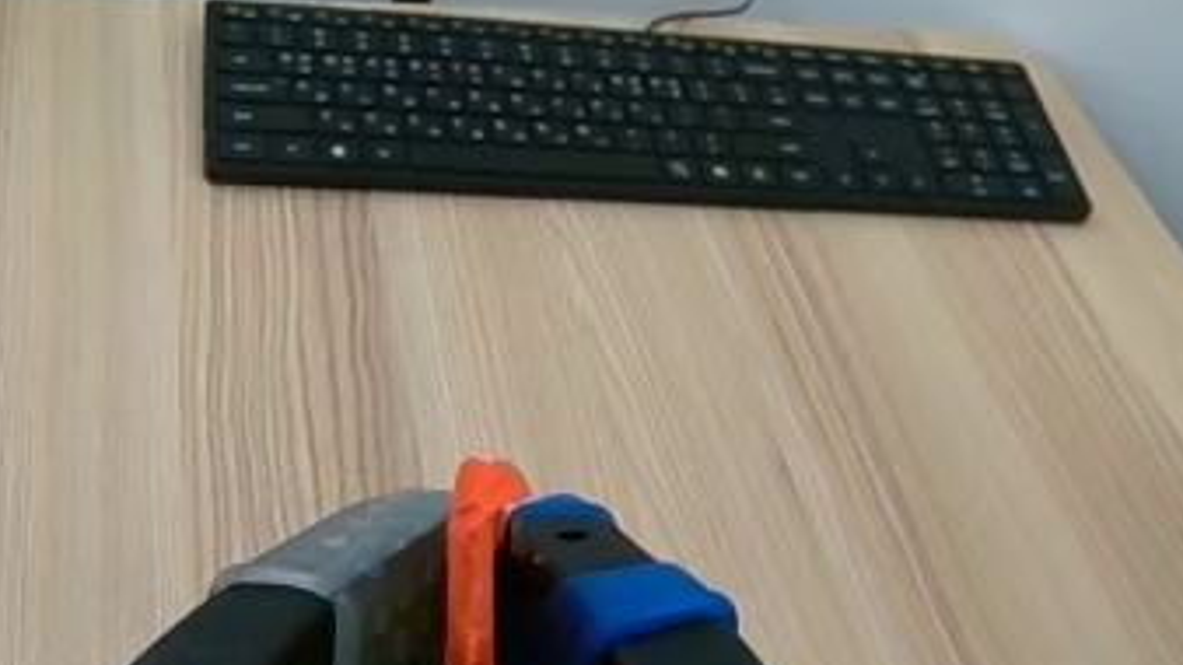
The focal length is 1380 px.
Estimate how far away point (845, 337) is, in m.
0.576
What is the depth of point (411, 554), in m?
0.115
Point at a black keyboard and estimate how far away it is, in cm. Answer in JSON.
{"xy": [327, 99], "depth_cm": 59.3}
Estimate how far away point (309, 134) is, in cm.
57.8
